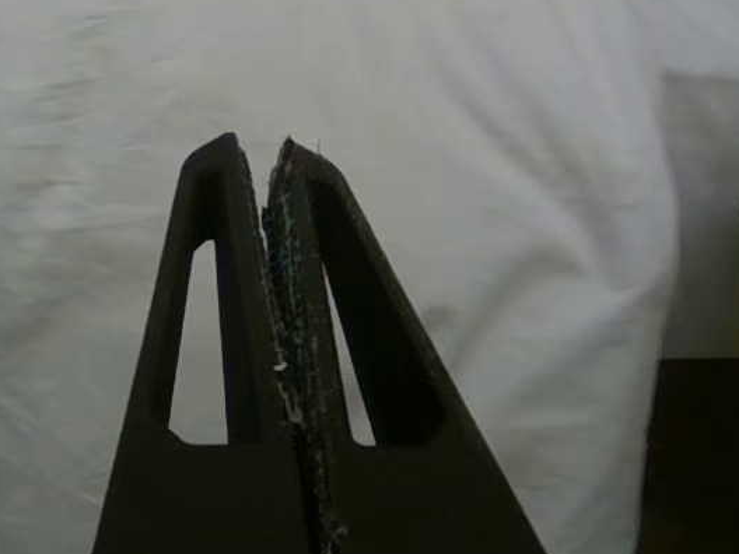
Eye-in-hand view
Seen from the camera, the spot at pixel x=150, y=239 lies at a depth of 16.7 inches.
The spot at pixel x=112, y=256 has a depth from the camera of 16.8 inches.
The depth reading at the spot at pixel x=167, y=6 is 16.7 inches.
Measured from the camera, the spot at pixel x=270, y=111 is 16.6 inches away.
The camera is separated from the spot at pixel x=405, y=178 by 17.1 inches.
